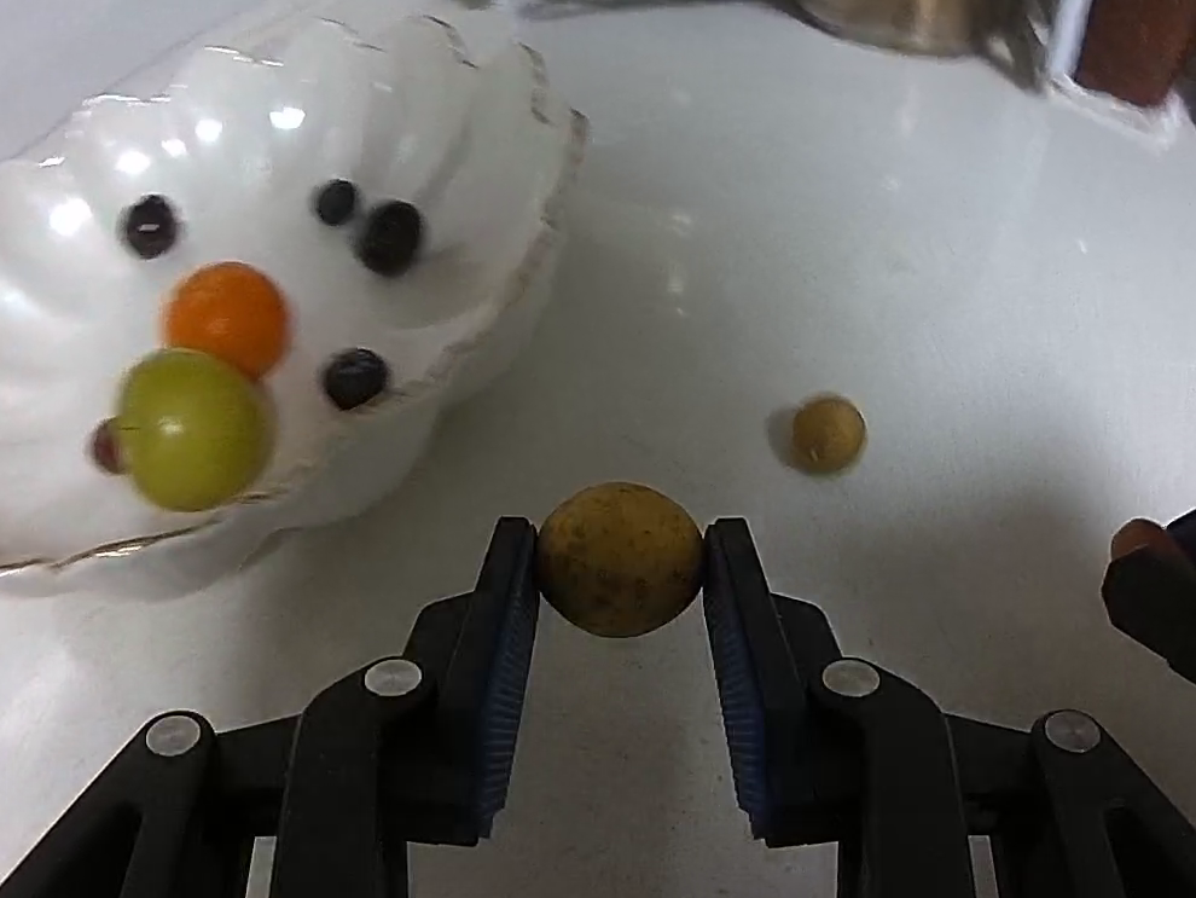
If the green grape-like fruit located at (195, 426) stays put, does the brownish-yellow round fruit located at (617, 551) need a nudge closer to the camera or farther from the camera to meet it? Farther.
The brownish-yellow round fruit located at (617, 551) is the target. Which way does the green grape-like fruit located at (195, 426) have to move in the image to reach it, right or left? Right.
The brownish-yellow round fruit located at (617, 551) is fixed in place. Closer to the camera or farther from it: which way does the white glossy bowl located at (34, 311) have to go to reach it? Closer.
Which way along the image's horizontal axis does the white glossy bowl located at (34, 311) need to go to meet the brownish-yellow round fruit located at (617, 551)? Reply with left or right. Right.
